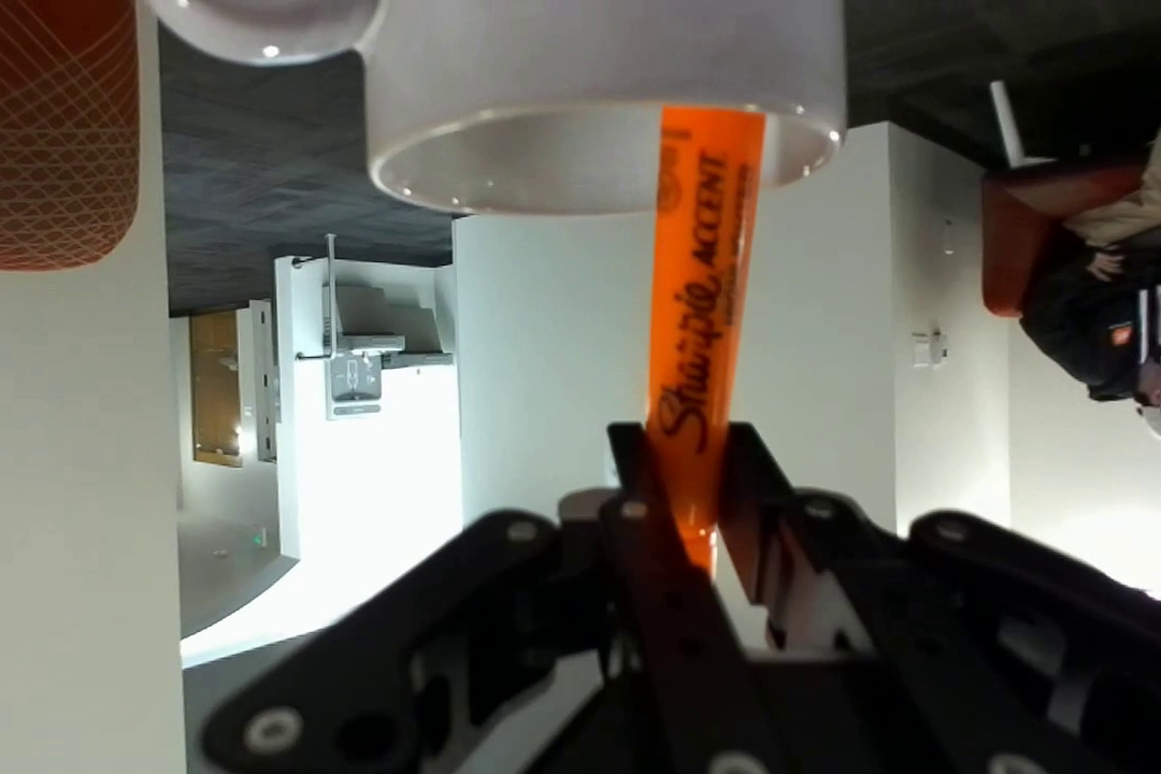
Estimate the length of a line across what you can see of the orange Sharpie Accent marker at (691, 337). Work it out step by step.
Actual size ≈ 1.6 cm
Endpoints: (650, 333), (738, 342)
Apparent size = √((738 - 650)² + (342 - 333)²) = 88 px
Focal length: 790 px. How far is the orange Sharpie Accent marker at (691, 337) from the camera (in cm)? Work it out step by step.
Depth = focal length · actual size / apparent size = 790 · 1.6 / 88 = 14.4 cm
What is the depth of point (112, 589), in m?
0.890
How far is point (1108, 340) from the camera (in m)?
2.770
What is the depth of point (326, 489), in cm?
542.6
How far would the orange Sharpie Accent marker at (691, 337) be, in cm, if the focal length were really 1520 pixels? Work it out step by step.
Depth = focal length · actual size / apparent size = 1520 · 1.6 / 88 = 27.6 cm
